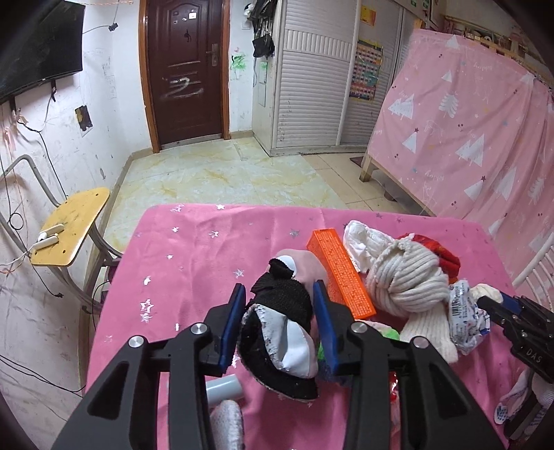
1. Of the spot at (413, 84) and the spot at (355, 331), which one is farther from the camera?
spot at (413, 84)
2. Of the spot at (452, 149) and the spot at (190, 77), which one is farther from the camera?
spot at (190, 77)
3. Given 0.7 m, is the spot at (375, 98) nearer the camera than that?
nope
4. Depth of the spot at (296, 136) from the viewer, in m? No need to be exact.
1.9
